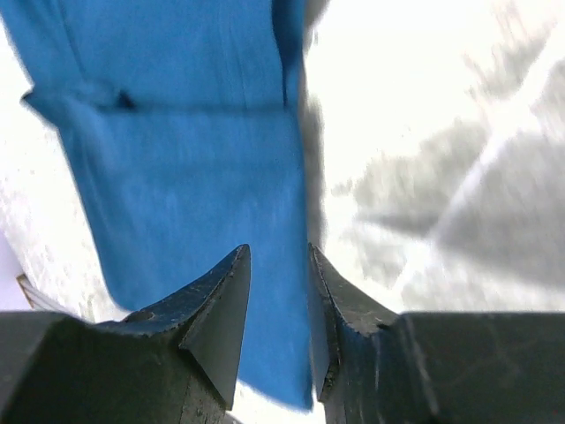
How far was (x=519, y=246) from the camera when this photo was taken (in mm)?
130

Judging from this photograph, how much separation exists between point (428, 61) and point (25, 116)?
1.200 ft

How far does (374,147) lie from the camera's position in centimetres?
14.5

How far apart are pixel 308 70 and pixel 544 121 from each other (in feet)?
0.288

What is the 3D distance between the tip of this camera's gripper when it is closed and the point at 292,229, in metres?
0.030

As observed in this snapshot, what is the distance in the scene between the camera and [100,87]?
8.14 inches

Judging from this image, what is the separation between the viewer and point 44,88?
9.15 inches

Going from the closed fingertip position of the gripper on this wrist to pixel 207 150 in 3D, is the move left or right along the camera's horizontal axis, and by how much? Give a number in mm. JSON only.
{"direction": "left", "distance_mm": 38}

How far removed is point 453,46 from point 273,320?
0.168 metres

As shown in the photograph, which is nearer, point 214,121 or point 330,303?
point 330,303

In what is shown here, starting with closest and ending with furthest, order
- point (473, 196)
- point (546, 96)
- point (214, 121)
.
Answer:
1. point (546, 96)
2. point (473, 196)
3. point (214, 121)

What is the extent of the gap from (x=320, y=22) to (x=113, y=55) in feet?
0.420

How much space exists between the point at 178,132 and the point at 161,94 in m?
0.021

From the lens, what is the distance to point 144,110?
18.8 centimetres

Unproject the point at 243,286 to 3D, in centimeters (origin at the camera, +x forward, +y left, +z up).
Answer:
(13.5, 1.8, -3.0)

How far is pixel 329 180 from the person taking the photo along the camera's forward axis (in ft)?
0.541

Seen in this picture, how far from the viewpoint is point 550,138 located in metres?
0.111

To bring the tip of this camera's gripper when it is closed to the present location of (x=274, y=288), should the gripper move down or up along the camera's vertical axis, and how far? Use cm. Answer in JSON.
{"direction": "down", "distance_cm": 2.6}

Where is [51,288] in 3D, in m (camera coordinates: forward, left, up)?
(0.548, 0.380, -0.125)

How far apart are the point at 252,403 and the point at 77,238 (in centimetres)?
25.9

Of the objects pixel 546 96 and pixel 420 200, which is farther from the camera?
pixel 420 200

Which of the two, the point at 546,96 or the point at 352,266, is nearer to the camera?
the point at 546,96

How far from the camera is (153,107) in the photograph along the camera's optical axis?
18.6 centimetres

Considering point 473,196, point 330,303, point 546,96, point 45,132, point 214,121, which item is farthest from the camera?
point 45,132

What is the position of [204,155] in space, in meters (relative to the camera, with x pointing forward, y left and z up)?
(0.184, 0.045, 0.029)

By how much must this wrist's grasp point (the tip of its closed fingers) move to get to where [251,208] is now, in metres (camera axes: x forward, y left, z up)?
(0.037, 0.015, 0.020)

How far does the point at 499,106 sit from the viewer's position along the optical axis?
0.115 metres
